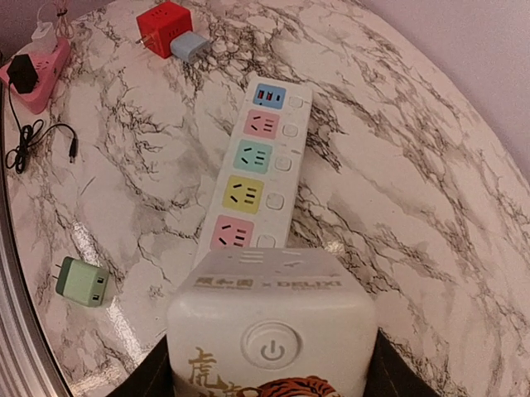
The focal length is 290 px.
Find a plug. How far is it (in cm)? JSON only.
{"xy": [81, 281], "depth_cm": 23.0}
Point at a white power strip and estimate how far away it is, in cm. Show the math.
Position in the image: (249, 214)
Opposite edges: (221, 169), (297, 188)
Size in the image = √((297 - 221)² + (188 - 169)²) = 78 px
Physical size ≈ 7.6 cm
Distance = focal length × physical size / size in the image = 290 × 7.6 / 78 = 28.3 cm
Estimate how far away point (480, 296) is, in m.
0.269
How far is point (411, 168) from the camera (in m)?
0.328
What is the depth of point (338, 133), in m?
0.339
